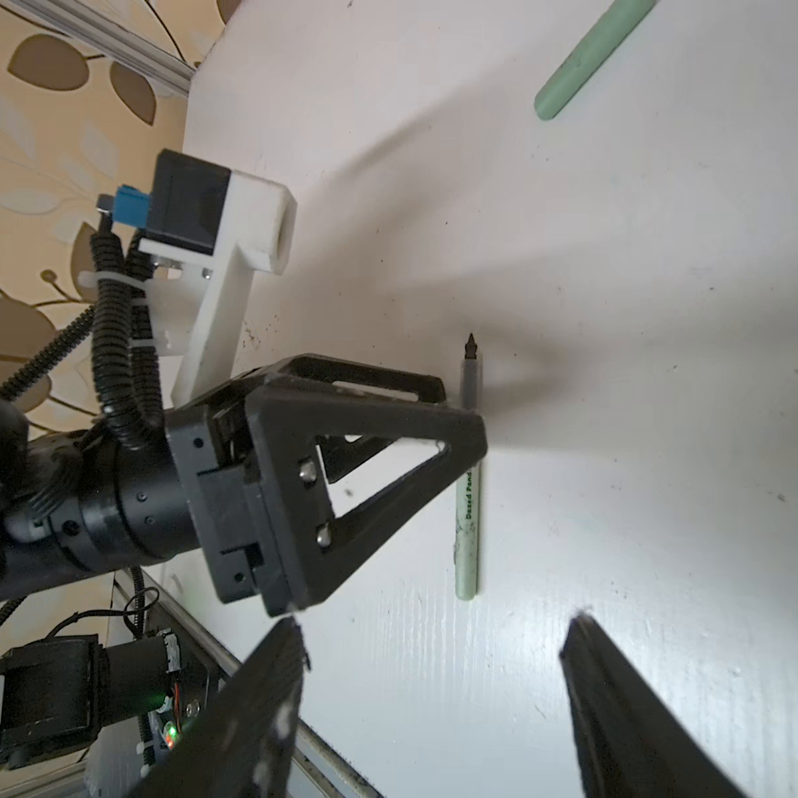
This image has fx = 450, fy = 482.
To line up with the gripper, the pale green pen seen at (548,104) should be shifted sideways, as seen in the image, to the left.
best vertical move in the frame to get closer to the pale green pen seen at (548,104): up
